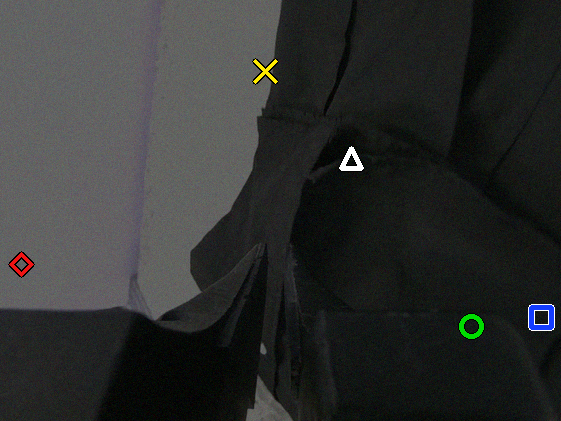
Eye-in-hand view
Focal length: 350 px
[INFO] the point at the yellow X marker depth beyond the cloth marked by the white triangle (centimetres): 11.4
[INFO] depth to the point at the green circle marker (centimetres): 3.3
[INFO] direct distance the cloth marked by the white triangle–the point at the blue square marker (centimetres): 11.7
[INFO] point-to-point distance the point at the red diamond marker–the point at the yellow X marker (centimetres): 56.2
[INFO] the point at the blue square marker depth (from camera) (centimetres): 15.0
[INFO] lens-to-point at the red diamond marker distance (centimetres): 58.5
